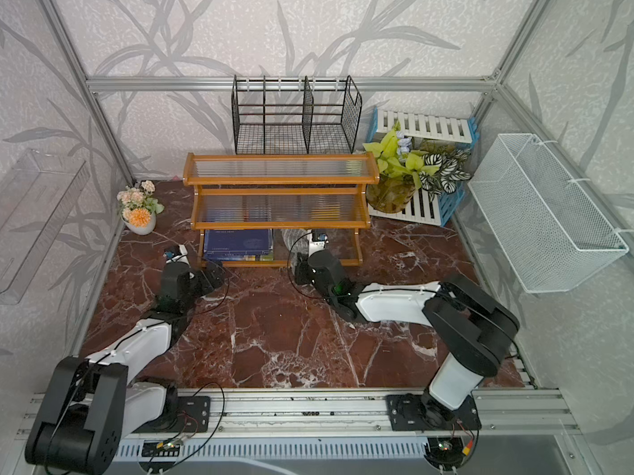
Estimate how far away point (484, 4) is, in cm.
82.6
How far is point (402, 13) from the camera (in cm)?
84.3
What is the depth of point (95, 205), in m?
1.058
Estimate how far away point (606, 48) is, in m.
0.677
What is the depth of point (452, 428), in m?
0.730
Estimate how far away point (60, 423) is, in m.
0.399
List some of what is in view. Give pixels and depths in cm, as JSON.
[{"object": "aluminium base rail", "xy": [527, 409], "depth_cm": 77.1}, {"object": "flower pot with orange flowers", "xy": [139, 210], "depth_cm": 99.3}, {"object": "variegated dark leaf plant", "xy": [449, 159], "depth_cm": 91.3}, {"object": "black wire rack", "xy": [271, 115], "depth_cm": 106.3}, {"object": "white slatted crate blue frame", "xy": [423, 131], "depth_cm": 98.7}, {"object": "green potted plant", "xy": [400, 171], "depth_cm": 92.8}]
